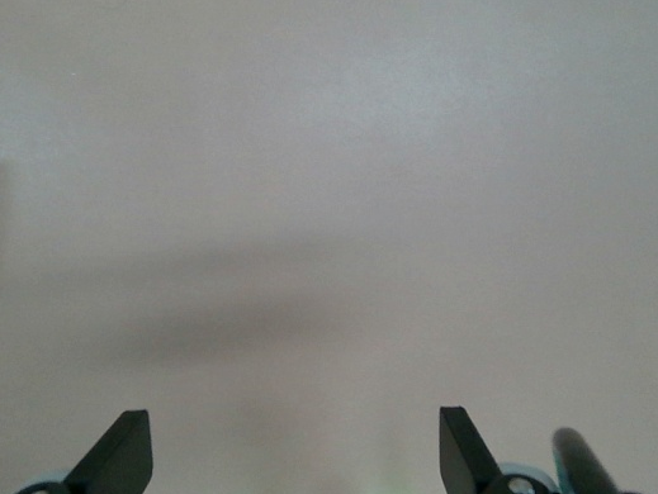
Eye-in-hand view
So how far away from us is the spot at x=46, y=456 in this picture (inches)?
27.9 in
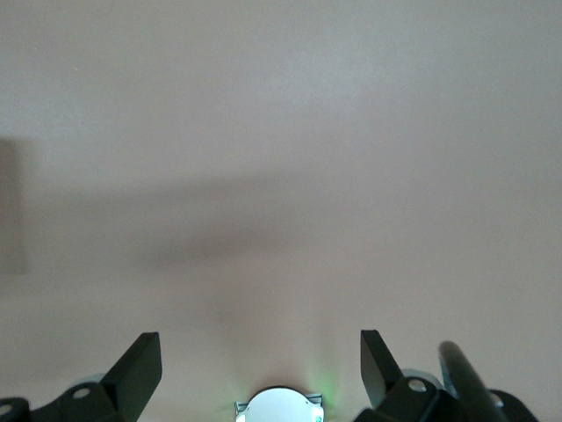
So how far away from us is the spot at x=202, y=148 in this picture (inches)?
23.2 in
